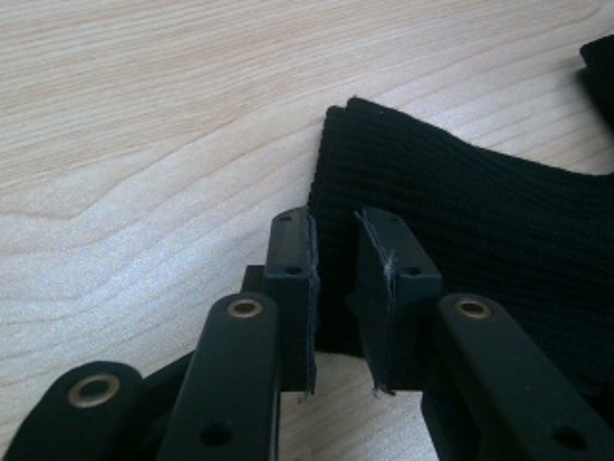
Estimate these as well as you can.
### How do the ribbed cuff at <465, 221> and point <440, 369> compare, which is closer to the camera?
point <440, 369>

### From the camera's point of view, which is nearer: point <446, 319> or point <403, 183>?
point <446, 319>

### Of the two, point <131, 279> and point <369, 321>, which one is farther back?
point <131, 279>

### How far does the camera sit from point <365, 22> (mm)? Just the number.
164

